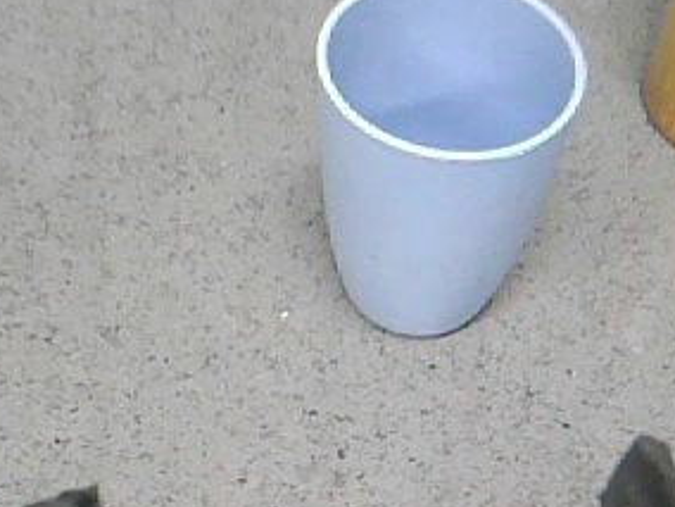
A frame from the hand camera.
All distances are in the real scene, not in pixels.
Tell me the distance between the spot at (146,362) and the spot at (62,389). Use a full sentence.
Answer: In the real scene, the spot at (146,362) and the spot at (62,389) are separated by 0.028 metres, point to point.
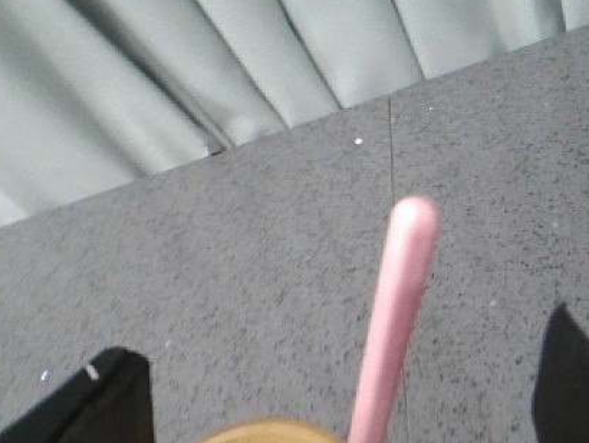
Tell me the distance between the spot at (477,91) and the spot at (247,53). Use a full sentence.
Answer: In the real scene, the spot at (477,91) and the spot at (247,53) are separated by 0.175 metres, point to point.
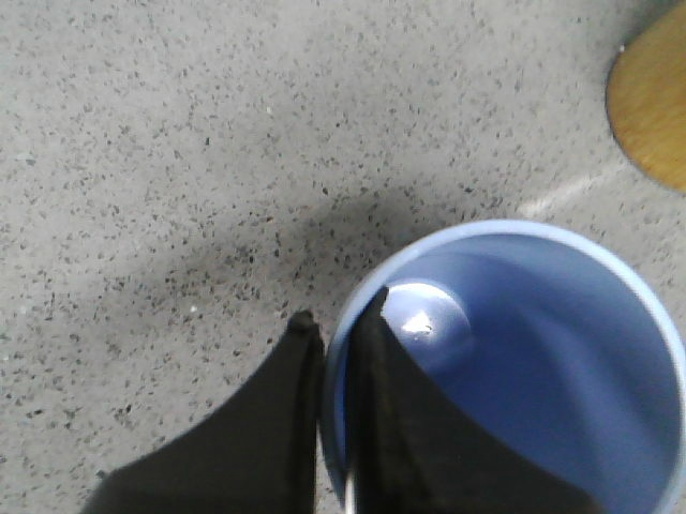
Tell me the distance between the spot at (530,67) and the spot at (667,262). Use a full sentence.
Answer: In the real scene, the spot at (530,67) and the spot at (667,262) are separated by 0.102 metres, point to point.
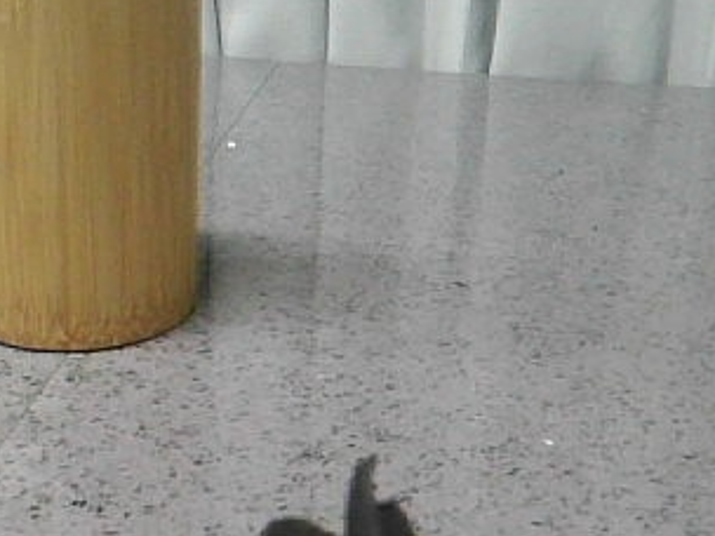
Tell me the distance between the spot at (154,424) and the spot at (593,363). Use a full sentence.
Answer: In the real scene, the spot at (154,424) and the spot at (593,363) are separated by 0.145 metres, point to point.
